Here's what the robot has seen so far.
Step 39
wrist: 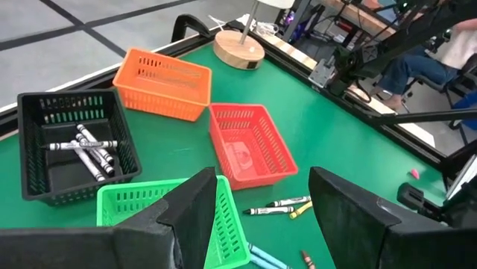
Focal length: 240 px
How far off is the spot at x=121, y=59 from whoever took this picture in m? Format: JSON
{"result_m": 1.611}

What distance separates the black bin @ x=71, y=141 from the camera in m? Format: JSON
{"result_m": 0.335}

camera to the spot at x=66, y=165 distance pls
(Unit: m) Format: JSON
{"result_m": 0.315}

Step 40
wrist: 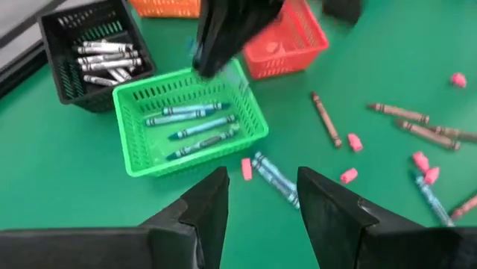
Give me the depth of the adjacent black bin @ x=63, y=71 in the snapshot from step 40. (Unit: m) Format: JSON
{"result_m": 0.299}

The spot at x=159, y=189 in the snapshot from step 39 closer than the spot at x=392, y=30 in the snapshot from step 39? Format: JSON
{"result": true}

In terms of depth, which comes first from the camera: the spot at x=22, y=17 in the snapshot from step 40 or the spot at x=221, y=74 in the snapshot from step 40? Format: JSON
{"result": "spot at x=221, y=74 in the snapshot from step 40"}

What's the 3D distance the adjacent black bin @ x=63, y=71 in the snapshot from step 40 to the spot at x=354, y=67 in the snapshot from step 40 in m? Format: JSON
{"result_m": 0.421}

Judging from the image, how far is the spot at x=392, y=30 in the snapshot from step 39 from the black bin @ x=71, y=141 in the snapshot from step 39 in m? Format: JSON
{"result_m": 1.786}

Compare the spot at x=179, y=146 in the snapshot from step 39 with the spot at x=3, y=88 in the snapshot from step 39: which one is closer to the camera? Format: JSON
{"result": "spot at x=179, y=146 in the snapshot from step 39"}

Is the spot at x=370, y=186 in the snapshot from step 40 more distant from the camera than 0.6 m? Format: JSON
{"result": false}

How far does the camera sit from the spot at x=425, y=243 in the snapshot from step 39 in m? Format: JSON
{"result_m": 0.047}

